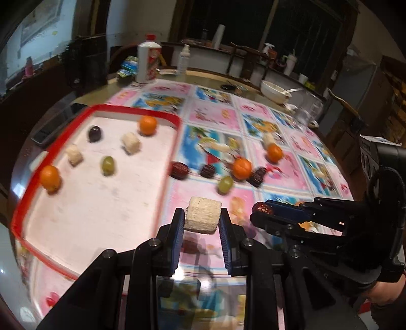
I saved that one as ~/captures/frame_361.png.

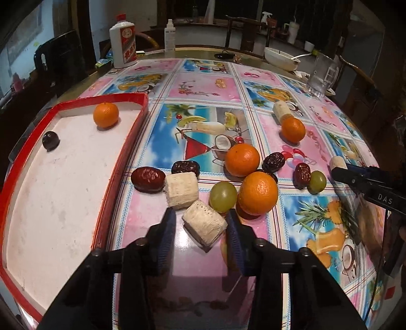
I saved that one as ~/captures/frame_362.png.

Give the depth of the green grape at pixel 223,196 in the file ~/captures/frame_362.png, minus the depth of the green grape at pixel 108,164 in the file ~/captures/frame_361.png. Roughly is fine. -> -7 cm
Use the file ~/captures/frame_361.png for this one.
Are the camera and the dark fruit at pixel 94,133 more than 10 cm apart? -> Yes
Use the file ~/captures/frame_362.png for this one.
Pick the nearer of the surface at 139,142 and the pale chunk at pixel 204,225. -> The pale chunk at pixel 204,225
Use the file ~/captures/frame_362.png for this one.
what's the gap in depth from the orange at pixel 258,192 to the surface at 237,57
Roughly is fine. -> 29 cm
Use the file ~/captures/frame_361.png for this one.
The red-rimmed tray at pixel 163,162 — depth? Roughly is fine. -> 24 cm
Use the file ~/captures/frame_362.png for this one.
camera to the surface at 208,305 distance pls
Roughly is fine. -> 9 cm
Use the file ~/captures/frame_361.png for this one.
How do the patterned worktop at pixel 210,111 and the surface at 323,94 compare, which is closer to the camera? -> The patterned worktop at pixel 210,111
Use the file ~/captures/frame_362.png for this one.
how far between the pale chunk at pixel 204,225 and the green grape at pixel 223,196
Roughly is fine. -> 3 cm
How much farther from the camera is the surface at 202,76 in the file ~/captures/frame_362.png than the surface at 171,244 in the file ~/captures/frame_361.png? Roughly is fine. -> 23 cm
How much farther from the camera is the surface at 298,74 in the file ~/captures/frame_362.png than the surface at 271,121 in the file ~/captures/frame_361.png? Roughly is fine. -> 8 cm
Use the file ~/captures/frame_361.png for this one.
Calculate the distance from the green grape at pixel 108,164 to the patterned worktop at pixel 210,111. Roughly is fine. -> 30 cm
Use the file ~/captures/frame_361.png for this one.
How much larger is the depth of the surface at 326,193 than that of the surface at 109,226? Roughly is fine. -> 14 cm
